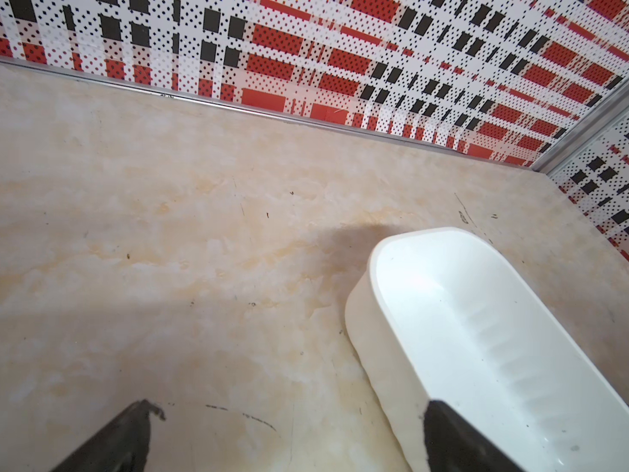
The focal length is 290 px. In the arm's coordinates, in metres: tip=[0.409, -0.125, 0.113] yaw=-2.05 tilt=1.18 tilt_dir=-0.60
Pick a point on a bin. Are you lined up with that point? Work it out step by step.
Bin: pixel (368, 346)
Where the gripper would land if it went straight down: (231, 463)
Offset right in the picture ≈ 0.094 m
Offset up in the picture ≈ 0.069 m
Picture right, in the arm's axes = (cos(yaw), sin(yaw)) = (cos(-2.05), sin(-2.05)) = (-0.461, -0.887)
Picture up, in the arm's axes = (-sin(yaw), cos(yaw)) = (0.887, -0.461)
Move = offset right × picture right + offset up × picture up = 0.094 × (-0.461, -0.887) + 0.069 × (0.887, -0.461) = (0.018, -0.115) m
Target = tip + move = (0.409, -0.125) + (0.018, -0.115) = (0.427, -0.240) m
Distance to move = √(0.018² + (-0.115)²) = 0.116 m
Lined up (within 0.02 m)? 0.116 ≥ 0.02, so no
